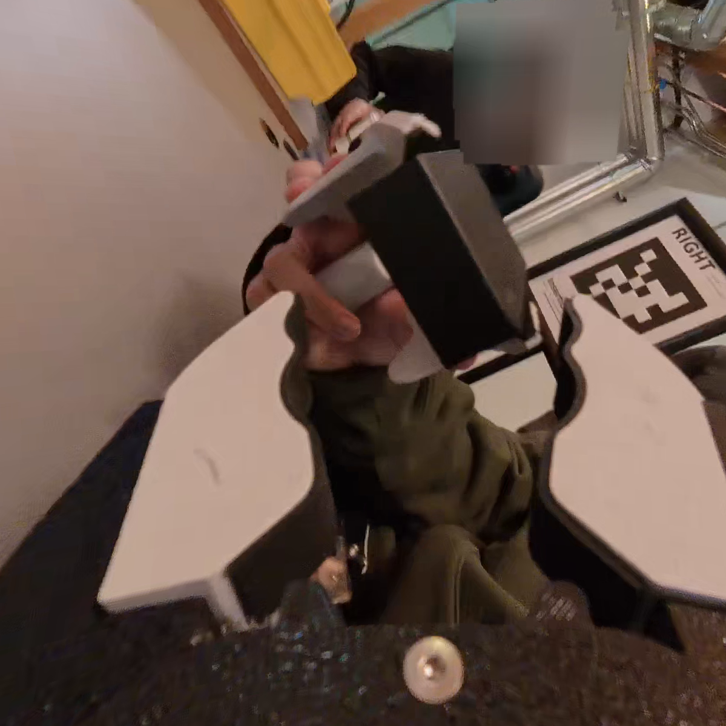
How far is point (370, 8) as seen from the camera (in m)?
3.285

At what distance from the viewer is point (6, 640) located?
0.209 feet

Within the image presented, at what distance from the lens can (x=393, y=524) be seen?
369mm

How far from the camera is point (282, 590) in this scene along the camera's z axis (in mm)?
73

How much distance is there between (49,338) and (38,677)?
16.4 centimetres

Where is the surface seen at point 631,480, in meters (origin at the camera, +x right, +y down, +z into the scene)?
(0.041, 0.018, 0.069)

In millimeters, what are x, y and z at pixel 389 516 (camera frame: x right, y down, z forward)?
(23, 112, 366)

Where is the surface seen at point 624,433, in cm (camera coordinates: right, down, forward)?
(4.4, 1.2, 7.6)

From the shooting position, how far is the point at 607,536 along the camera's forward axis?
0.063 metres

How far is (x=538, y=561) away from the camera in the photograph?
0.076 metres

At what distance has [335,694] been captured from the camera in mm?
50

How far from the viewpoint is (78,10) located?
0.316 metres

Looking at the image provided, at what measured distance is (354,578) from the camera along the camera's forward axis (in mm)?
317
